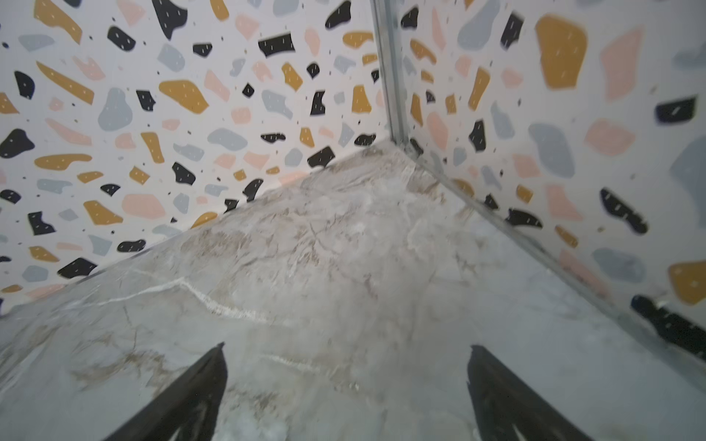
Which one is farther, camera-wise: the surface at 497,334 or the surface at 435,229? The farther one is the surface at 435,229.
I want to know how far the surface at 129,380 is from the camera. The depth is 10.9 inches.
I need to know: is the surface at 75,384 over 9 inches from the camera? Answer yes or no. yes
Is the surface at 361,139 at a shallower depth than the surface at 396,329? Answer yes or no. no
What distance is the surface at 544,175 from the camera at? Roughly 10.6 inches.
